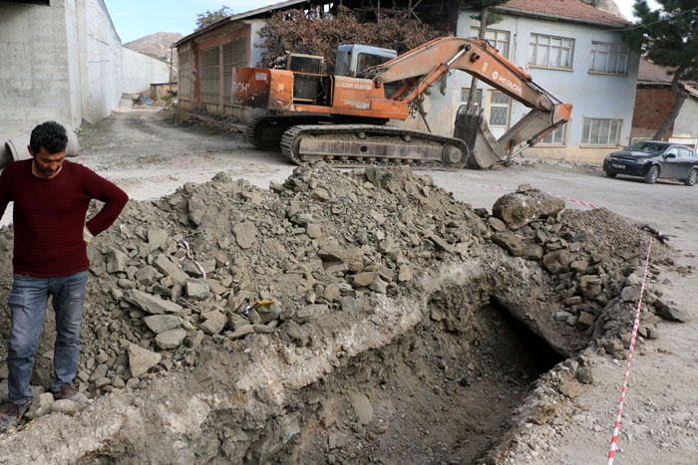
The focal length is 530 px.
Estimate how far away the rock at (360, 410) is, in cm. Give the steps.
Opposite edges: (357, 392), (368, 423)
True size ≈ 30.4 cm
Apparent size = √((368 - 357)² + (423 - 392)²) = 33 px
Depth = focal length × true size / apparent size = 530 × 30.4 / 33 = 488.2 cm
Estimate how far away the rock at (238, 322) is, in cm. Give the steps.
Opposite edges: (228, 322), (249, 322)
True size ≈ 18.0 cm
Apparent size = 249 - 228 = 21 px
Depth = focal length × true size / apparent size = 530 × 18.0 / 21 = 454.3 cm
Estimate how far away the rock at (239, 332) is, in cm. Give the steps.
Opposite edges: (227, 337), (253, 326)
True size ≈ 23.7 cm
Apparent size = √((253 - 227)² + (337 - 326)²) = 28 px
Depth = focal length × true size / apparent size = 530 × 23.7 / 28 = 448.6 cm
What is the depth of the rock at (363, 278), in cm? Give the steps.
Opposite edges: (351, 278), (376, 274)
True size ≈ 26.4 cm
Apparent size = √((376 - 351)² + (278 - 274)²) = 25 px
Depth = focal length × true size / apparent size = 530 × 26.4 / 25 = 559.7 cm
